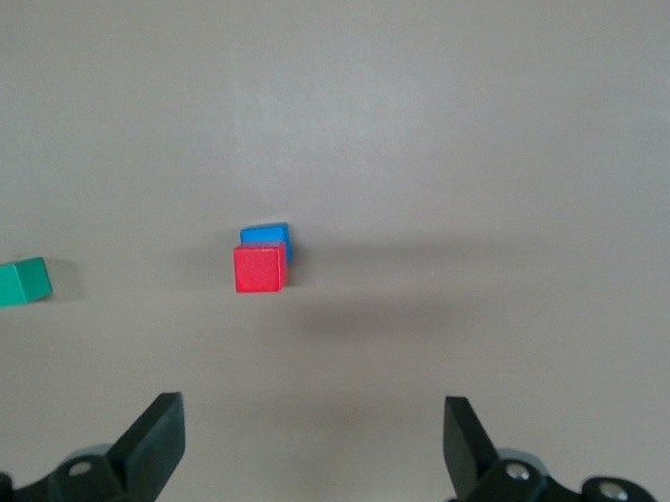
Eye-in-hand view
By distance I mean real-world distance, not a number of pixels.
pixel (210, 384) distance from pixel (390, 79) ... 46cm
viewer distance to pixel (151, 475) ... 13cm
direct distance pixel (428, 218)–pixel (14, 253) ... 54cm
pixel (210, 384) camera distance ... 61cm
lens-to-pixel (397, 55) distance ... 53cm
